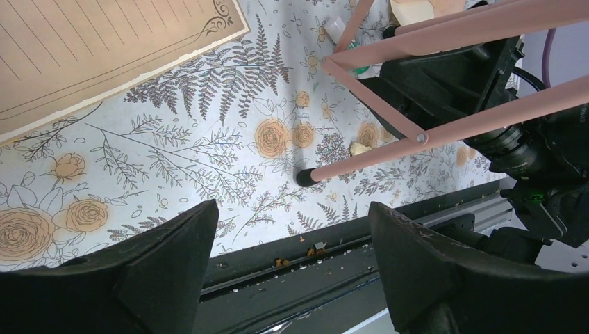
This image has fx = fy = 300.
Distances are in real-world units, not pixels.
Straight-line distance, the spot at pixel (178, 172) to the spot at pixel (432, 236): 8.8 in.
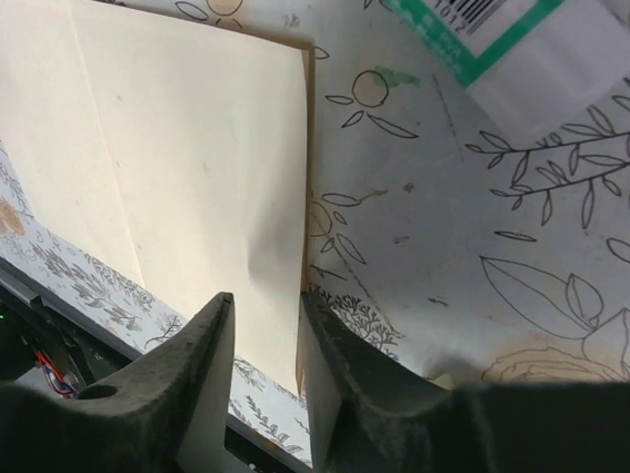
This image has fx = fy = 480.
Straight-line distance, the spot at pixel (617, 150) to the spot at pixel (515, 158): 0.6 in.
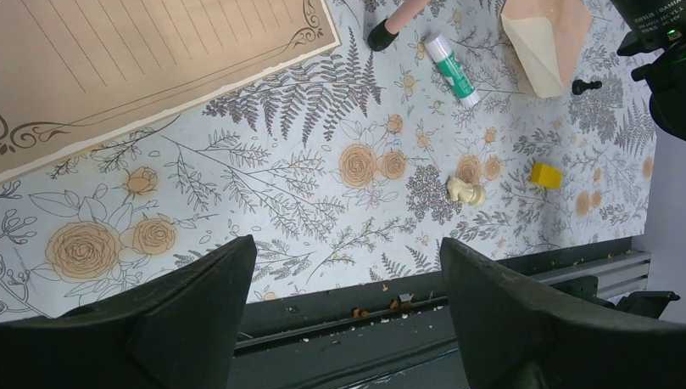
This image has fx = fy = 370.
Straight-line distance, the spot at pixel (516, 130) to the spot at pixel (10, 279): 19.2 in.
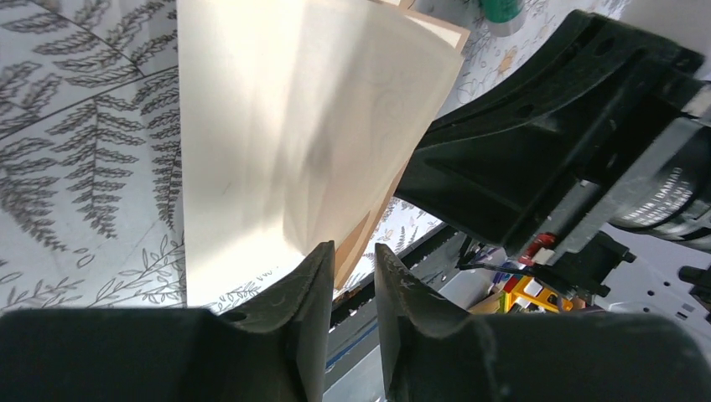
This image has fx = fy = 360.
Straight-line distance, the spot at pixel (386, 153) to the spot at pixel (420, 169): 1.9 in.
